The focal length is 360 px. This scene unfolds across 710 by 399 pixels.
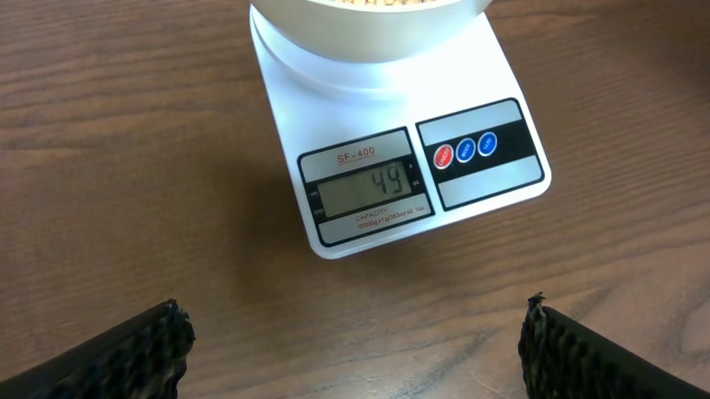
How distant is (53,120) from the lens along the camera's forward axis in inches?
9.04

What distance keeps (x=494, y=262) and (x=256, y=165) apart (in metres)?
0.16

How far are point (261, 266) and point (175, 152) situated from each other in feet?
0.30

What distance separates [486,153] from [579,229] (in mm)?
78

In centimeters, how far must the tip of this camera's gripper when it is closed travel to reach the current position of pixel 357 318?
11.5

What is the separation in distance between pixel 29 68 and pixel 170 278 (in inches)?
6.94

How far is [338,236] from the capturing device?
202 mm

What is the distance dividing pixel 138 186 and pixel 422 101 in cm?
18.2

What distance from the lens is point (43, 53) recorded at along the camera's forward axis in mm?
241

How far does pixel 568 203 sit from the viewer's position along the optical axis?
0.23 meters

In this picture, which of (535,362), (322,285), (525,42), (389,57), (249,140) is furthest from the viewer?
(525,42)

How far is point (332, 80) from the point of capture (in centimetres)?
20.4

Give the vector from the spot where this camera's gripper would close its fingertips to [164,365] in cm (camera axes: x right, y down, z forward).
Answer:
(-4.8, 0.8, -0.5)

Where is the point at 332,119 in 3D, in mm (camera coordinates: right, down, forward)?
(-15, -48, 213)

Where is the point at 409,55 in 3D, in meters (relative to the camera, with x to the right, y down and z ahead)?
(0.028, -0.076, 0.190)

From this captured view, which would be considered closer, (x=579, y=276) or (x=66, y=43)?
(x=579, y=276)

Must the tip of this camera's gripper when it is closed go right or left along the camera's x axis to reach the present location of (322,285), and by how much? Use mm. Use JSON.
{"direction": "left", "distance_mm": 20}

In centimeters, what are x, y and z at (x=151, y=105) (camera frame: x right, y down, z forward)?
(-13.5, -6.2, 23.5)

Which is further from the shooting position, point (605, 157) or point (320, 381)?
point (605, 157)

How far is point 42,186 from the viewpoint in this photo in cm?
21.8

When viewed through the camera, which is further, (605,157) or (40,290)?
(605,157)

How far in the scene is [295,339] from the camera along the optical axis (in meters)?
0.20

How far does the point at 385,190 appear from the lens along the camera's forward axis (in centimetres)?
20.8

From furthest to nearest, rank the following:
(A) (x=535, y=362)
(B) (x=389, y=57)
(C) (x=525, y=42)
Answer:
(C) (x=525, y=42) > (B) (x=389, y=57) > (A) (x=535, y=362)

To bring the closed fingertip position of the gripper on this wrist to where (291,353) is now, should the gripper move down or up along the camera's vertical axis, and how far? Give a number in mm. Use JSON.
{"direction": "down", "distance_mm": 51}

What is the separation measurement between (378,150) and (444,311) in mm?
101

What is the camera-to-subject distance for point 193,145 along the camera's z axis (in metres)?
0.23
